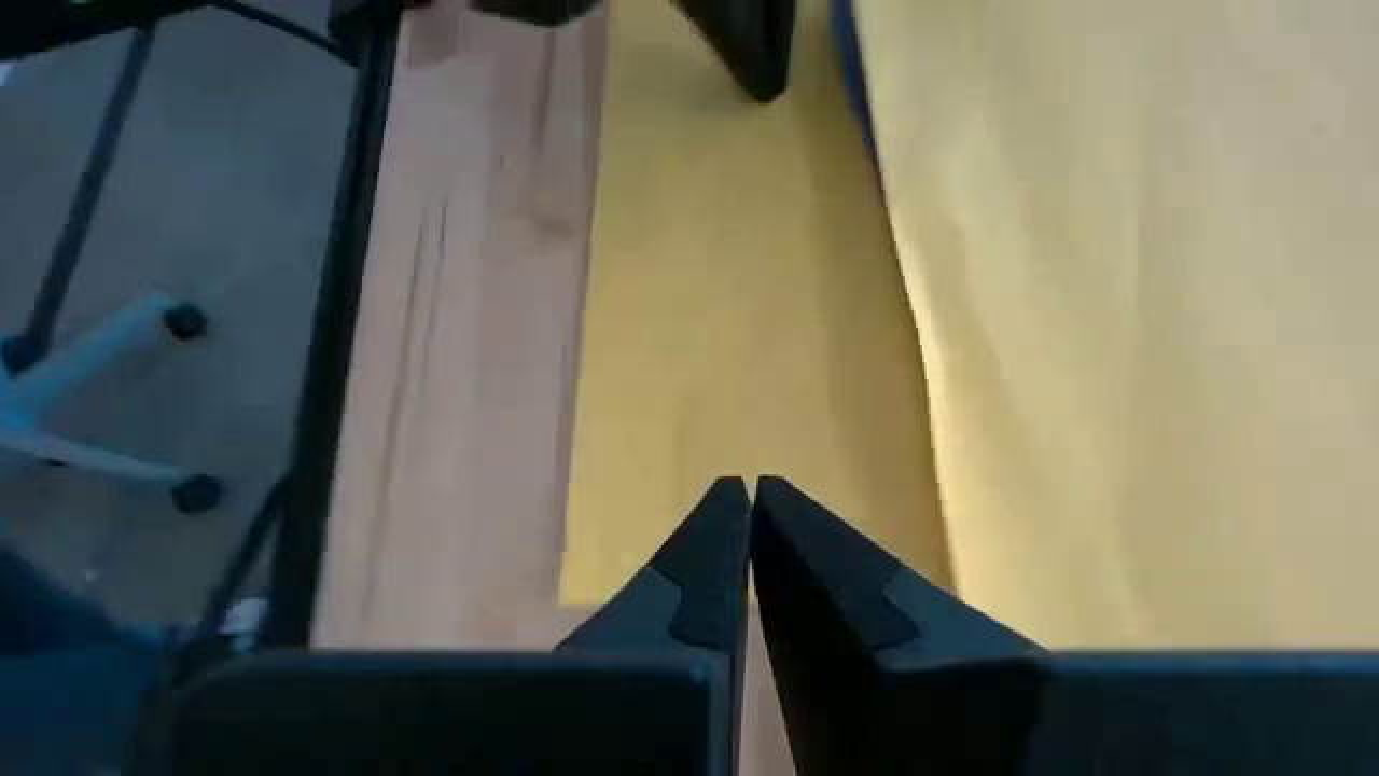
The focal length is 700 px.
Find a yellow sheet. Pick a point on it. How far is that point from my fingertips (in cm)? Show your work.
Where the fingertips would meet: at (757, 510), depth ≈ 10.9 cm
Yellow sheet: at (748, 373), depth ≈ 23.5 cm
Ahead = object depth - fingertip depth = 23.5 - 10.9 = 12.6 cm
Right of the fingertips ≈ 0.9 cm
Down from the fingertips ≈ -2.4 cm
Distance = √(ahead² + right² + down²) = √(12.6² + 0.9² + (-2.4)²) = 12.9 cm
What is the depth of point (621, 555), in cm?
21.9
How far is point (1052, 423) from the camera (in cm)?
20.4
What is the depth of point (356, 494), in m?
0.250
